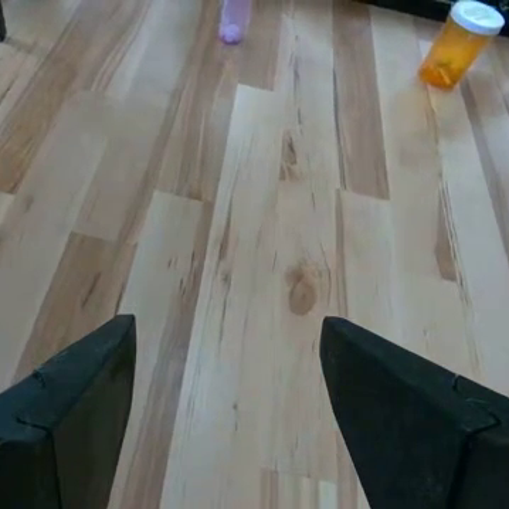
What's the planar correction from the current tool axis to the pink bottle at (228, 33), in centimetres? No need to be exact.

right: 2, up: 11

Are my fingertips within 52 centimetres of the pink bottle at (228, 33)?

yes

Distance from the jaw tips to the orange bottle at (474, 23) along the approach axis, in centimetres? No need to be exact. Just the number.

36

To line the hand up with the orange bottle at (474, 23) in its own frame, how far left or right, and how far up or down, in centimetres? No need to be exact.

right: 24, up: 12

